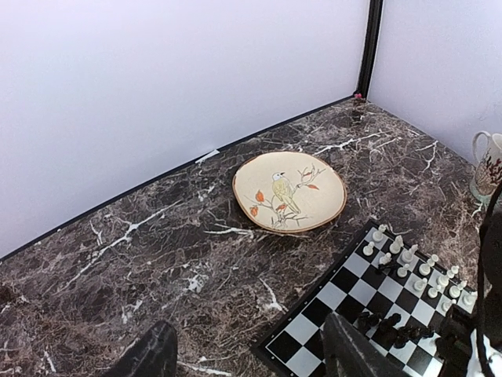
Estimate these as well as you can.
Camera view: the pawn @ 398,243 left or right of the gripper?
right
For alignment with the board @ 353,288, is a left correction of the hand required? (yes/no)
no
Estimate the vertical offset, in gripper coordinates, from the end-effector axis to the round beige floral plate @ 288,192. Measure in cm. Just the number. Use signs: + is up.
-11.1
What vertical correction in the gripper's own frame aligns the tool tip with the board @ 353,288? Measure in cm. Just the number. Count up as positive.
-17.5
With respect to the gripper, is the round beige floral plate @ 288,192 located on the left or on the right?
right
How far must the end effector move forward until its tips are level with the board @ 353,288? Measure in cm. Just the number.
19.0
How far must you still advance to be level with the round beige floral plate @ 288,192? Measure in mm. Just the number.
373
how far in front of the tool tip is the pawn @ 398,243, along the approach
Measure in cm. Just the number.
23.2
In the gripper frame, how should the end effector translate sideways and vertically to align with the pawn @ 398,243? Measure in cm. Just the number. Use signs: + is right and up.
[22.8, -13.3]
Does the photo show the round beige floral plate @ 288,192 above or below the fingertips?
above
